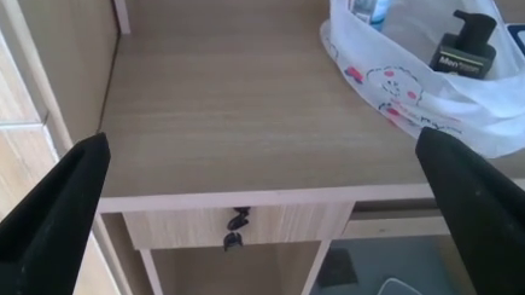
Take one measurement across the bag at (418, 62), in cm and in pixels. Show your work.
True span ≈ 20.0 cm
Edge pixels: (364, 97), (498, 12)
Span in the image = √((498 - 364)² + (97 - 12)²) = 159 px
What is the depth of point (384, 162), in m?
0.466
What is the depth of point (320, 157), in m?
0.469
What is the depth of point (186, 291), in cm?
93.2
